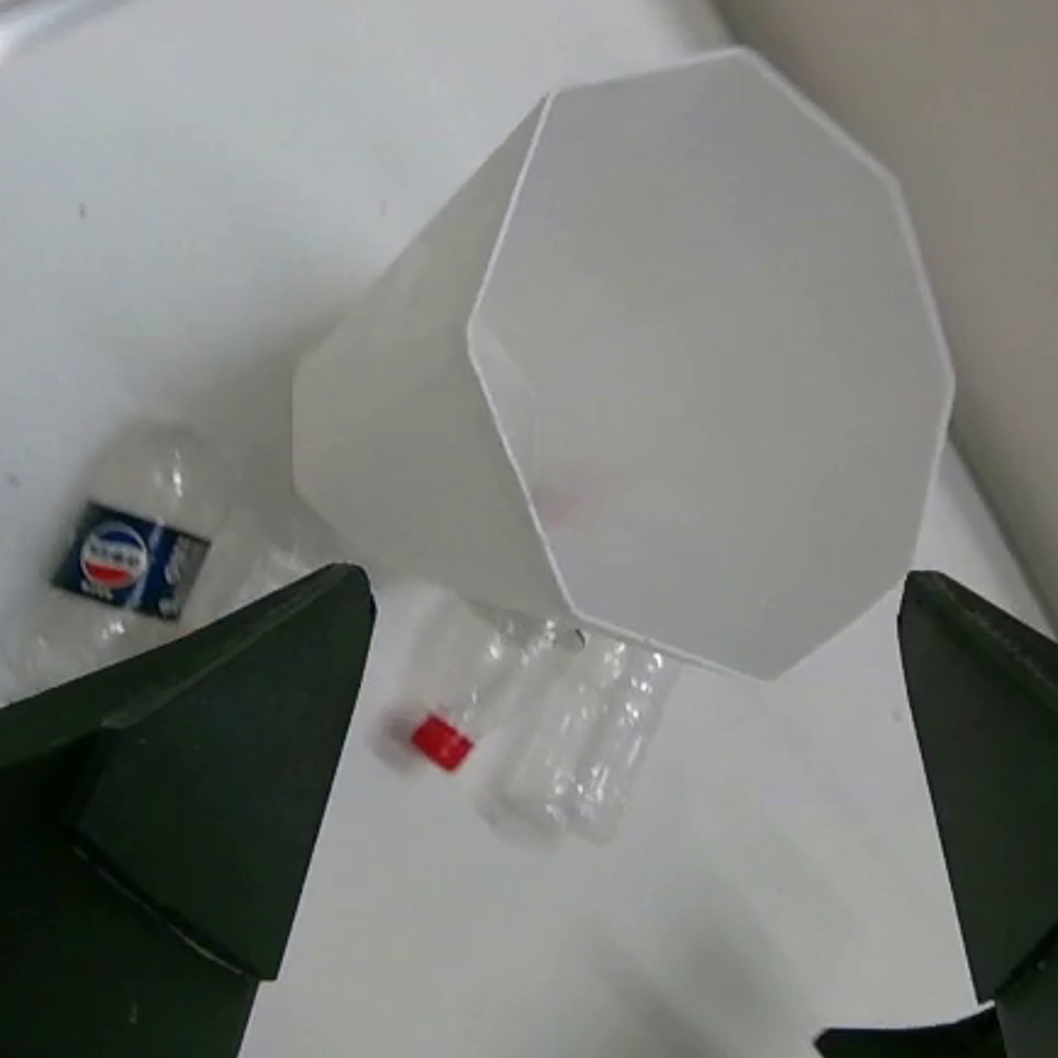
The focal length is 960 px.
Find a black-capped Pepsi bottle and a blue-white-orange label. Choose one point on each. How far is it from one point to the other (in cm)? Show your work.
Black-capped Pepsi bottle: at (159, 496), depth ≈ 42.8 cm
Blue-white-orange label: at (132, 564), depth ≈ 41.7 cm
Offset in the image plane ≈ 3.0 cm
Depth offset = 42.8 − 41.7 = 1.1 cm
Total distance = √(offset in the image plane² + depth offset²) = √(3.0² + 1.1²) = 3.2 cm
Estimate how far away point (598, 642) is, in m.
0.629
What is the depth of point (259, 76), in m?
0.518
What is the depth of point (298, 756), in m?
0.122
